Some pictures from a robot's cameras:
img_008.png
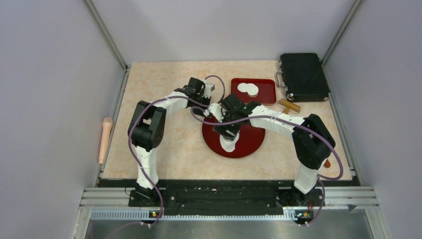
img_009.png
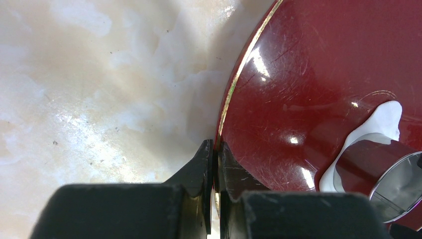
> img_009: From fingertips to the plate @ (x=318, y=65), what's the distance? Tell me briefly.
It measures 90 millimetres.
